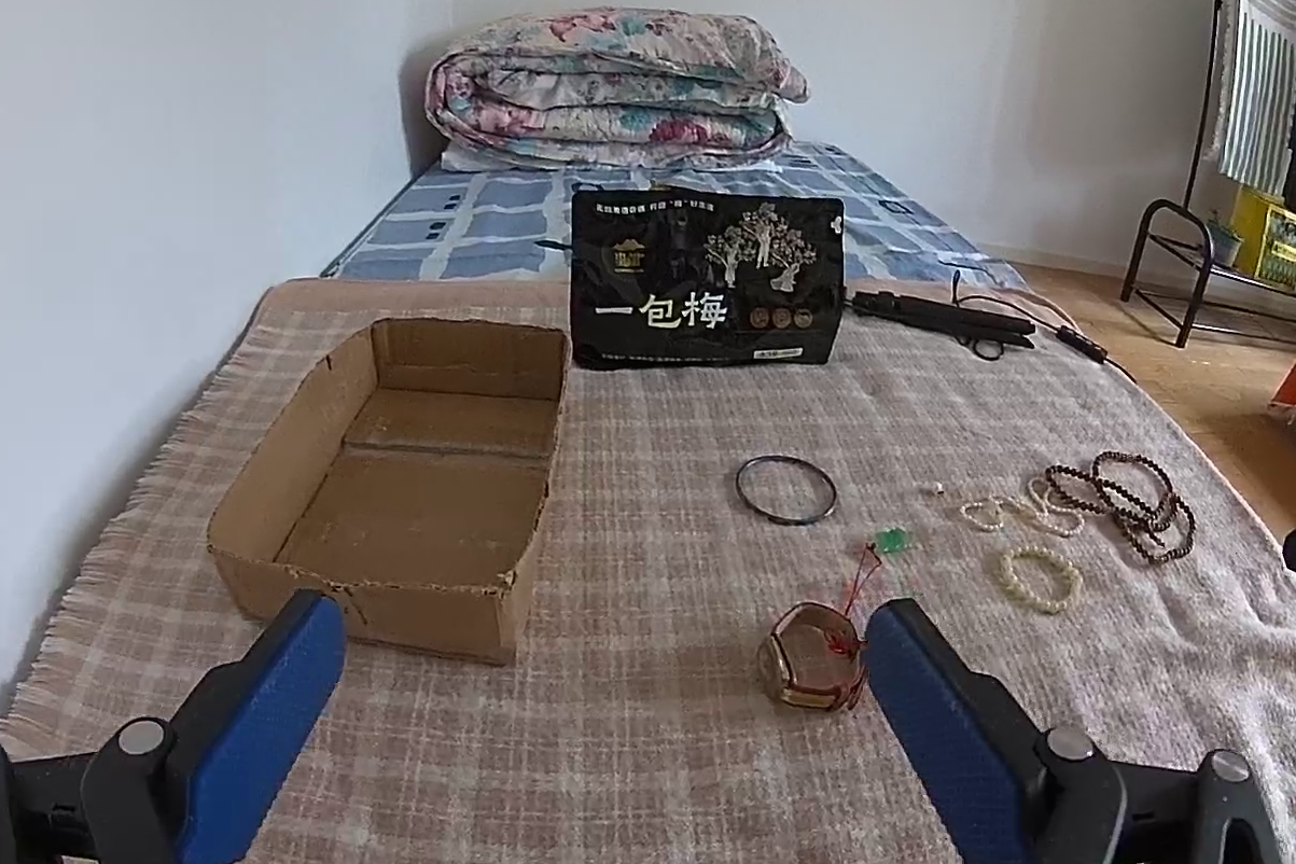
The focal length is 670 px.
Sliding the empty cardboard box at (390,479) straight sideways out of the frame, which way is the shorter trip, left or right?
[a] left
[b] right

a

Sorting detections by x ascending, would the empty cardboard box at (390,479) come before or after an object sitting exactly at the image centre?
[a] after
[b] before

b

